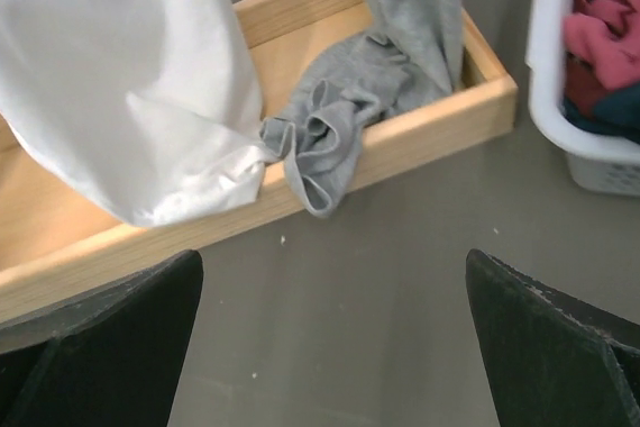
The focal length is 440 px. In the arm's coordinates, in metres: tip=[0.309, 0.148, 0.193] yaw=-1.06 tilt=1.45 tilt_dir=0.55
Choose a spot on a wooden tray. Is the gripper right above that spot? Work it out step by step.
Wooden tray: at (293, 24)
Going straight down, the gripper lands at: (407, 366)
Offset right in the picture ≈ -0.093 m
Offset up in the picture ≈ 0.352 m
Picture right, in the arm's axes = (cos(yaw), sin(yaw)) = (cos(-1.06), sin(-1.06)) = (0.489, -0.872)
Picture up, in the arm's axes = (-sin(yaw), cos(yaw)) = (0.872, 0.489)
Move = offset right × picture right + offset up × picture up = -0.093 × (0.489, -0.872) + 0.352 × (0.872, 0.489) = (0.261, 0.253) m
Goal = tip + move = (0.309, 0.148) + (0.261, 0.253) = (0.570, 0.401) m
Length of the move = √(0.261² + 0.253²) = 0.363 m
Lined up (within 0.02 m)? 0.363 ≥ 0.02, so no
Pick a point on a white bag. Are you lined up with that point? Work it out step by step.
White bag: at (121, 78)
Going straight down, the gripper lands at: (407, 366)
Offset right in the picture ≈ -0.156 m
Offset up in the picture ≈ 0.160 m
Picture right, in the arm's axes = (cos(yaw), sin(yaw)) = (cos(-1.06), sin(-1.06)) = (0.489, -0.872)
Picture up, in the arm's axes = (-sin(yaw), cos(yaw)) = (0.872, 0.489)
Move = offset right × picture right + offset up × picture up = -0.156 × (0.489, -0.872) + 0.160 × (0.872, 0.489) = (0.063, 0.214) m
Goal = tip + move = (0.309, 0.148) + (0.063, 0.214) = (0.372, 0.362) m
Length of the move = √(0.063² + 0.214²) = 0.223 m
Lined up (within 0.02 m)? 0.223 ≥ 0.02, so no
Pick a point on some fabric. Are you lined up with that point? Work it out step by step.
Fabric: at (378, 63)
Going straight down, the gripper lands at: (407, 366)
Offset right in the picture ≈ -0.001 m
Offset up in the picture ≈ 0.255 m
Picture right, in the arm's axes = (cos(yaw), sin(yaw)) = (cos(-1.06), sin(-1.06)) = (0.489, -0.872)
Picture up, in the arm's axes = (-sin(yaw), cos(yaw)) = (0.872, 0.489)
Move = offset right × picture right + offset up × picture up = -0.001 × (0.489, -0.872) + 0.255 × (0.872, 0.489) = (0.222, 0.126) m
Goal = tip + move = (0.309, 0.148) + (0.222, 0.126) = (0.531, 0.274) m
Length of the move = √(0.222² + 0.126²) = 0.255 m
Lined up (within 0.02 m)? 0.255 ≥ 0.02, so no
